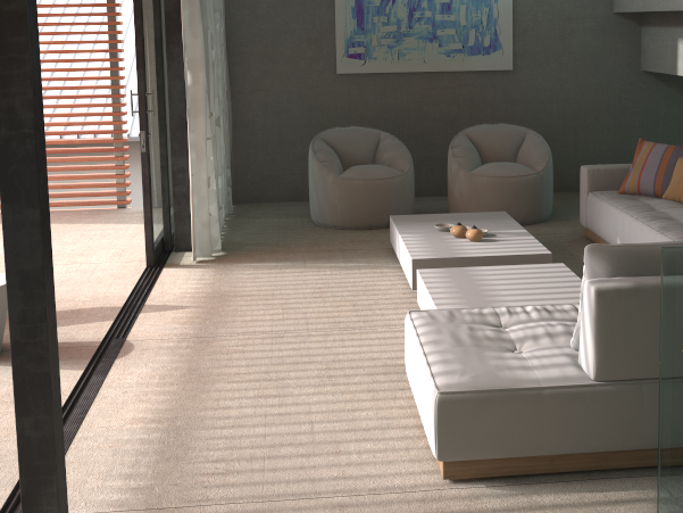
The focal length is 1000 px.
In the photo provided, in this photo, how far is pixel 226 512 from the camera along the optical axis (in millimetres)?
3734

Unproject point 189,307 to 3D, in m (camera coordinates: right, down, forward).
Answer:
(-0.93, 0.31, 6.32)

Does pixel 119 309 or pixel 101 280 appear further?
pixel 101 280

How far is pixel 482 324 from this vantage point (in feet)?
14.6

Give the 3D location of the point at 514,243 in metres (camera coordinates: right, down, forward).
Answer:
(1.14, -0.08, 6.63)

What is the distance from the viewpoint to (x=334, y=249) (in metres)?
7.74

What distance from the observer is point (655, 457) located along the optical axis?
153 inches

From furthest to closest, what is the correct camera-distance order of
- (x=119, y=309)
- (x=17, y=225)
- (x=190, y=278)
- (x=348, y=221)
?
(x=348, y=221) → (x=190, y=278) → (x=119, y=309) → (x=17, y=225)

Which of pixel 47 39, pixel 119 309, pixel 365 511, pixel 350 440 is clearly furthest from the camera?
pixel 47 39

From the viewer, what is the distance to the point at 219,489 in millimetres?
3907

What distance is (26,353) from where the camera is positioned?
341 cm

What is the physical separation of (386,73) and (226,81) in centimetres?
153

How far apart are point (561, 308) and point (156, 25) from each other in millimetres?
4191

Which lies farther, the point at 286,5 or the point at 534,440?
the point at 286,5

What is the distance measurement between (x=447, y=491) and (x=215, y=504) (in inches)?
33.4

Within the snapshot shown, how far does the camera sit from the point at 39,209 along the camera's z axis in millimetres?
3302

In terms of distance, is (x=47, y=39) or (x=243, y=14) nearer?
(x=243, y=14)

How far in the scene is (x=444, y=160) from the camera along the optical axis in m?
9.81

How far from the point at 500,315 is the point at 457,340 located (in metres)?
0.42

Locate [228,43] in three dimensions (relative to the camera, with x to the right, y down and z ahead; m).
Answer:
(-1.07, -2.01, 9.45)

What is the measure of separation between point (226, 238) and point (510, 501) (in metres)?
4.91

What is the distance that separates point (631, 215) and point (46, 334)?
14.6 feet

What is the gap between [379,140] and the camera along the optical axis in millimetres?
8973
